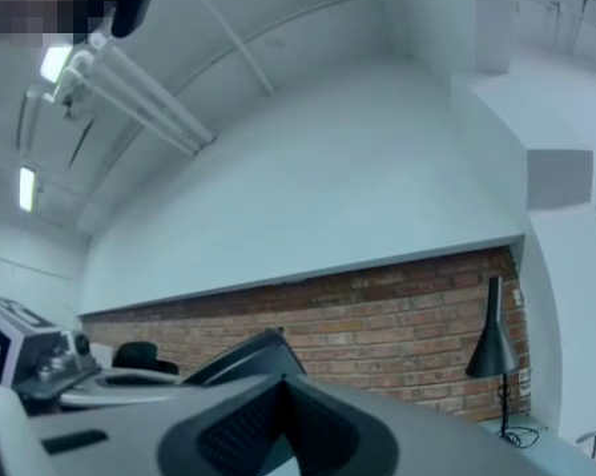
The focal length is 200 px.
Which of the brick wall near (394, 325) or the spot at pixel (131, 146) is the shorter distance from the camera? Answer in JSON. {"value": "brick wall near (394, 325)"}
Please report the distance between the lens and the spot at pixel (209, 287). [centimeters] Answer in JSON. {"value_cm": 95.5}
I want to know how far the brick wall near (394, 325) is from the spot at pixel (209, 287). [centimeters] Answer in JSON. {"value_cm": 88.4}
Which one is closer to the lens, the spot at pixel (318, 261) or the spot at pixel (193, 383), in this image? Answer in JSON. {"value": "spot at pixel (193, 383)"}
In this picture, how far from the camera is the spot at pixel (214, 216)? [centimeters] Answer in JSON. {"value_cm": 117.0}
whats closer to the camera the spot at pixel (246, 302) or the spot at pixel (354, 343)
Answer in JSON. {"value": "spot at pixel (354, 343)"}
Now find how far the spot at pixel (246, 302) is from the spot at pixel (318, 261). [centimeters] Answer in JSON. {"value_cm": 47.7}
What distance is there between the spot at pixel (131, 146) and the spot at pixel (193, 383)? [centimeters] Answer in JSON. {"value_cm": 266.8}
